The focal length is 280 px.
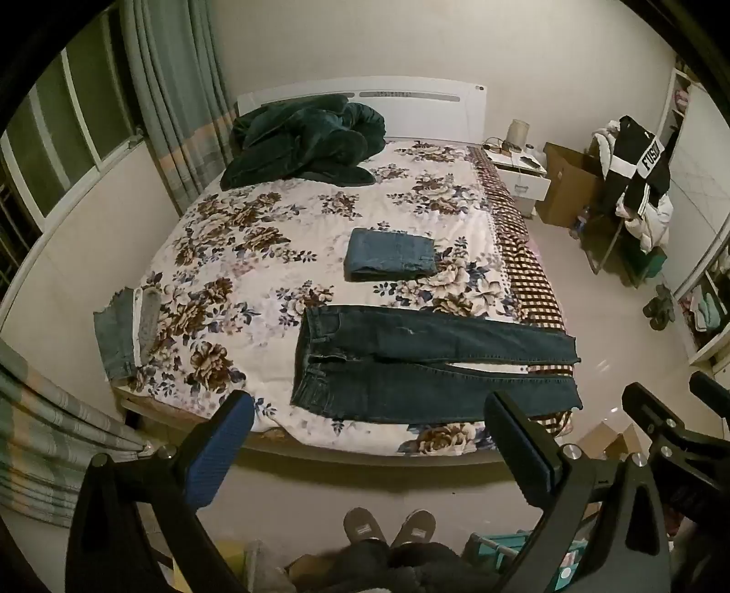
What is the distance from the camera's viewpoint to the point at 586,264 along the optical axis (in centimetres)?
184.8

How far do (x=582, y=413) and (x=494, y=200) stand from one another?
4.346 feet

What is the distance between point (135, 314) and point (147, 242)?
0.870 meters

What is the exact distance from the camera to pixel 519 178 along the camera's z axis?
5.852 feet

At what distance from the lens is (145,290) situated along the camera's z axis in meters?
1.032

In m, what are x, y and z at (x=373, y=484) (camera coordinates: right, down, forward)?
(0.028, 0.777, 1.079)

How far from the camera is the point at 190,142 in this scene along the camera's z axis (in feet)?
5.077

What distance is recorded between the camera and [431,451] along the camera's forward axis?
2.380 ft

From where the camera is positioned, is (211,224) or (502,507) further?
(211,224)

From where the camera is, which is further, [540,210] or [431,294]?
[540,210]

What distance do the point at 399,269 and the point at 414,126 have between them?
5.603 feet

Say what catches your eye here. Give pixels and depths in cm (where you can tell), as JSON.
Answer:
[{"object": "grey cloth", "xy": [128, 329], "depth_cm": 91.2}, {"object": "clothes-laden chair", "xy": [639, 192]}, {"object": "dark green blanket", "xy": [301, 142], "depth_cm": 144.0}, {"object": "nightstand", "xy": [520, 174], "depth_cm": 175.1}, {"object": "floral bed", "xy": [256, 256], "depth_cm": 119.5}]

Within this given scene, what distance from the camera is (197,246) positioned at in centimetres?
129.6

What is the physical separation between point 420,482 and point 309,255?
1.125m

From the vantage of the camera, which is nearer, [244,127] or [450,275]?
[450,275]

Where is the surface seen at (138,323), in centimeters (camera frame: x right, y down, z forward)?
(-103.7, 5.6, 94.9)

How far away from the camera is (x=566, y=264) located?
1847mm

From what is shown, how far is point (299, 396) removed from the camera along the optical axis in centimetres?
83.9
